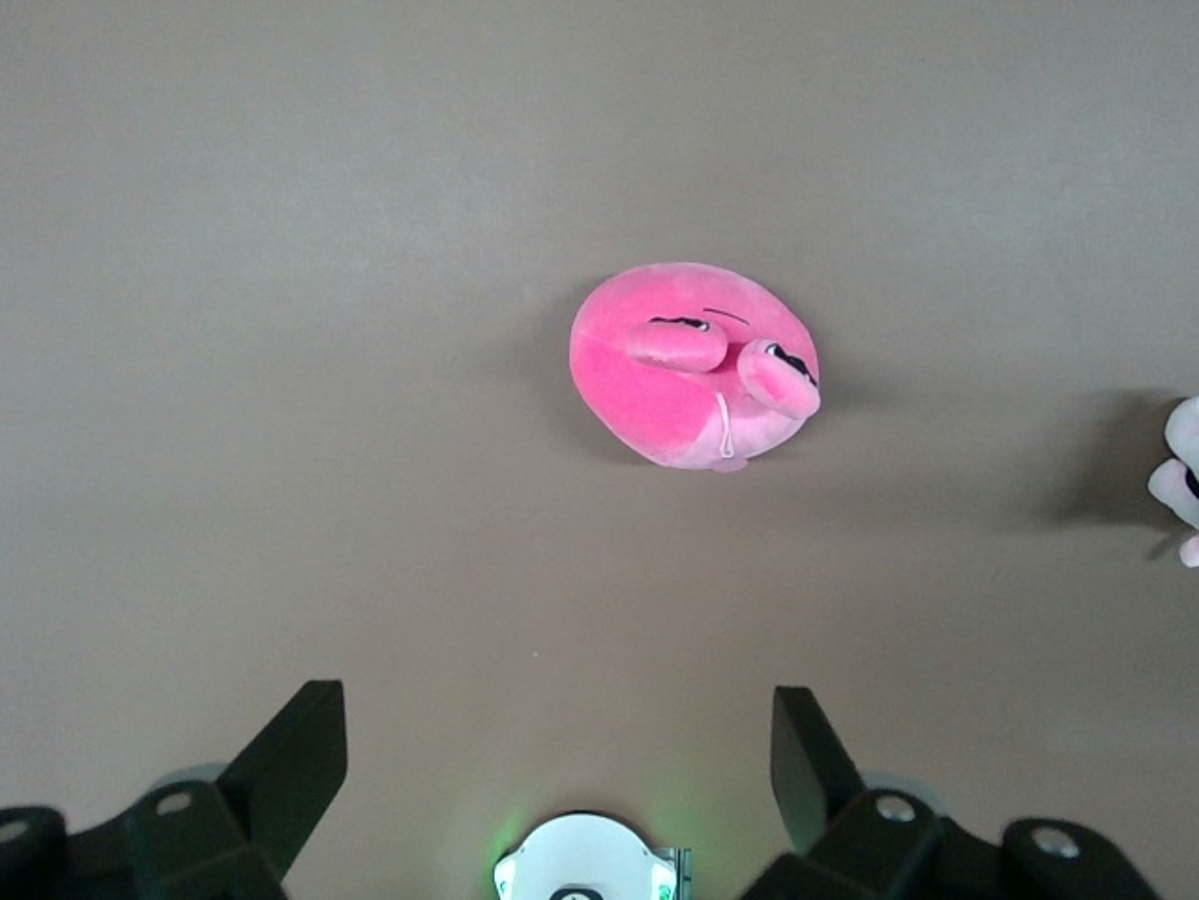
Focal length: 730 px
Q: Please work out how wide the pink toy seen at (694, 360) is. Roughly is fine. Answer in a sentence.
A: For the pink toy seen at (694, 360), the width is 168mm.
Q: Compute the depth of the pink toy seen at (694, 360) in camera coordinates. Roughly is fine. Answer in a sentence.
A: In this image, the depth of the pink toy seen at (694, 360) is roughly 432mm.
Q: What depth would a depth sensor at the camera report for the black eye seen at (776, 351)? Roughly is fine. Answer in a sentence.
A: The distance between the lens and the black eye seen at (776, 351) is 455mm.
